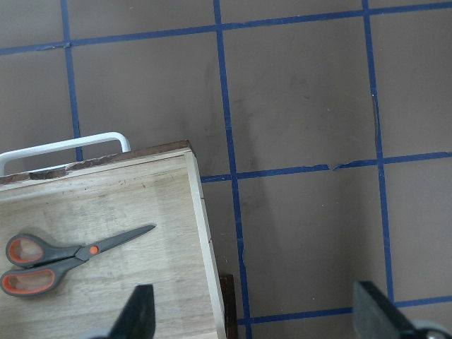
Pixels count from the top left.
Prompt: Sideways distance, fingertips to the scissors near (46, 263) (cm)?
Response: 23.9 cm left

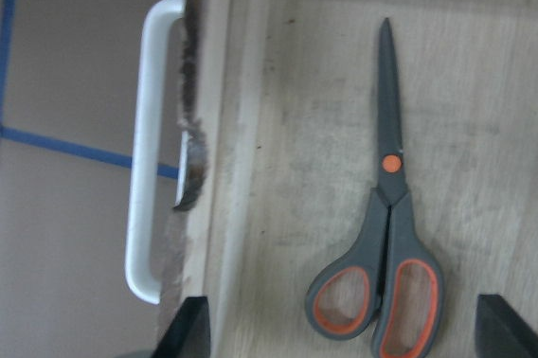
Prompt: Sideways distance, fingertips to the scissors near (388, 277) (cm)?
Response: 3.4 cm right

